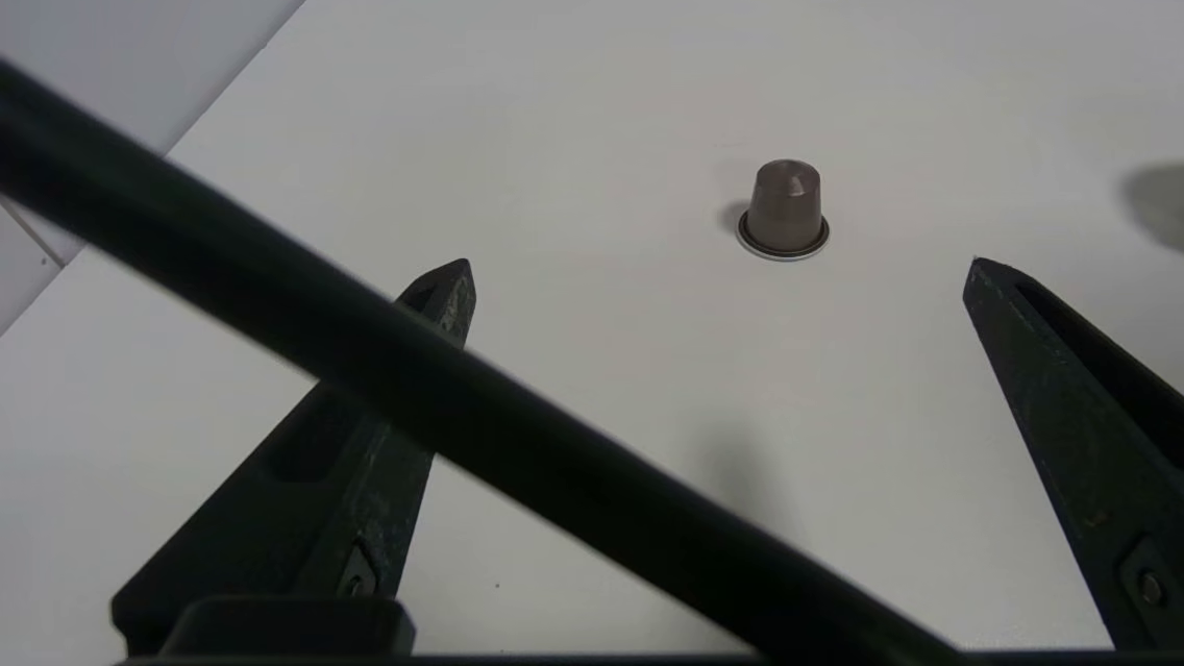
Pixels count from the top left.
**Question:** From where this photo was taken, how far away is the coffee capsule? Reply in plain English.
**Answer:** The depth is 28.6 centimetres.

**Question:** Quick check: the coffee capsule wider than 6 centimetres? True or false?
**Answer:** False

